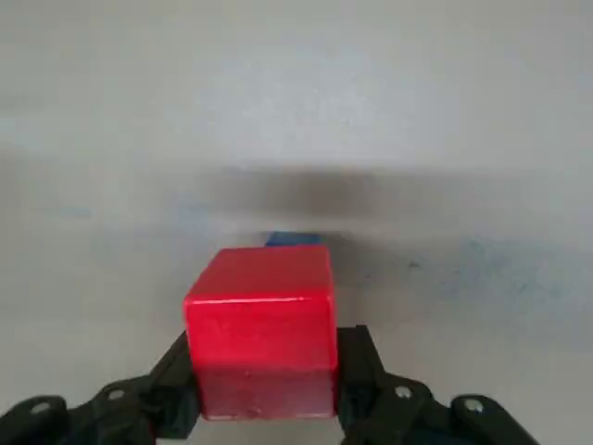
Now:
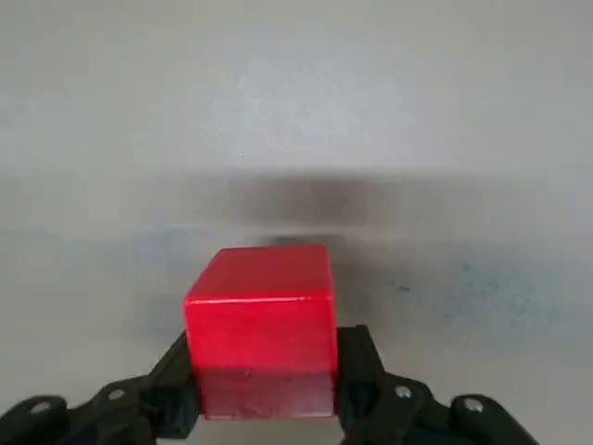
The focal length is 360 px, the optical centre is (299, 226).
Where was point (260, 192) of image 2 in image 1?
[266, 187]
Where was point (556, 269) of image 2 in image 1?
[559, 253]
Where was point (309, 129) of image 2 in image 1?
[313, 124]
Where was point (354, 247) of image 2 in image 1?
[360, 239]
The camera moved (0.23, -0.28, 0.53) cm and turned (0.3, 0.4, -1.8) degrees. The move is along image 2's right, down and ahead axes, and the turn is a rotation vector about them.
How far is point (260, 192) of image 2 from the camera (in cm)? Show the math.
Match in image 1: (266, 187)
Lens distortion: small
Without the rotation = (266, 187) rotated by (-0.3, -0.4, 1.8) degrees = (265, 188)
Parallax in x = 265 - 260 = 5 px, too small to triangulate
Estimated depth: about 21.9 cm
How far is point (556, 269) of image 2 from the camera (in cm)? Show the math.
Match in image 1: (559, 253)
Lens distortion: small
Without the rotation = (559, 253) rotated by (-0.3, -0.4, 1.8) degrees = (554, 263)
Parallax in y = 263 - 269 = -6 px, too small to triangulate
Estimated depth: about 21.8 cm
